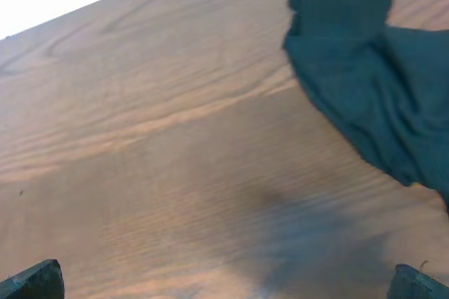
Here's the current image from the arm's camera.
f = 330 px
* **the black garment at (x=436, y=98) offset from the gripper tips along pointing direction:** 195 mm.
* **up/down move to align with the black garment at (x=436, y=98) (tool frame):** Up: 13 mm.
* **the black garment at (x=436, y=98) left-right offset from the jaws:** Right: 169 mm.
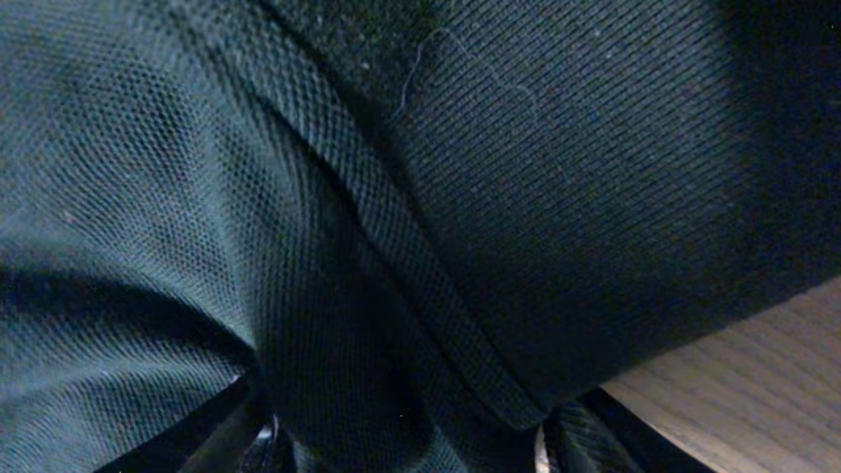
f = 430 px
* **up/down move to align with the black garment at (x=418, y=204) (tool frame):** Up: 43 mm.
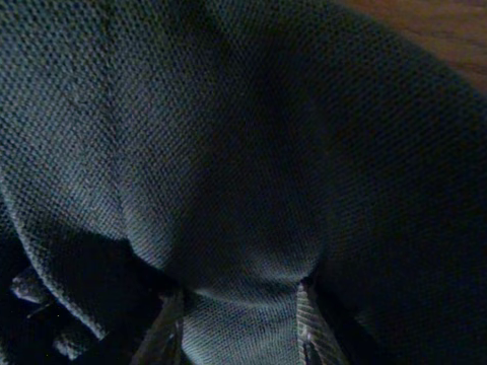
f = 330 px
* **up/down move to align with the black fabric at (x=208, y=146) (tool frame):** Up: 48 mm.
